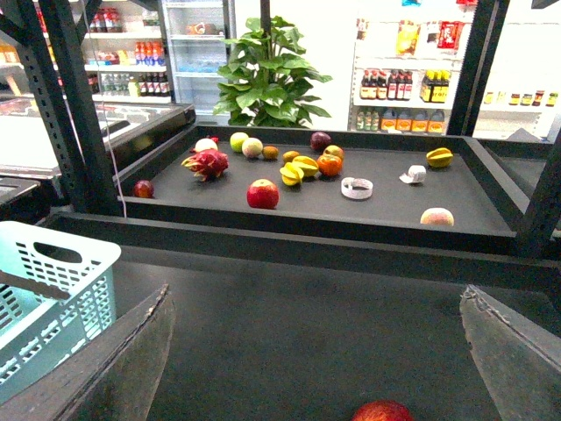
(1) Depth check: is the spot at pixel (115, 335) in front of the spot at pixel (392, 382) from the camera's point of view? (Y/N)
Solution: Y.
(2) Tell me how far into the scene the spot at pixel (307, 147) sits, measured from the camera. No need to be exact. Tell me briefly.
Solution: Approximately 1.51 meters.
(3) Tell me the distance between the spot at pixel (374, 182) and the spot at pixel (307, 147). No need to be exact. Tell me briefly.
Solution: Just about 0.42 meters.
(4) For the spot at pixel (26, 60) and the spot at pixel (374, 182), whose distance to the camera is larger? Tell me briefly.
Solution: The spot at pixel (374, 182) is farther.
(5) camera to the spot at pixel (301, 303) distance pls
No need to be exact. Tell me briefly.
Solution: Roughly 0.70 meters.
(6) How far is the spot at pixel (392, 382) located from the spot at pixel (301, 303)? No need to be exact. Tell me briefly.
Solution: They're about 0.22 meters apart.
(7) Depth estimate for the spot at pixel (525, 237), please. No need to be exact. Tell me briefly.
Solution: Around 0.74 meters.
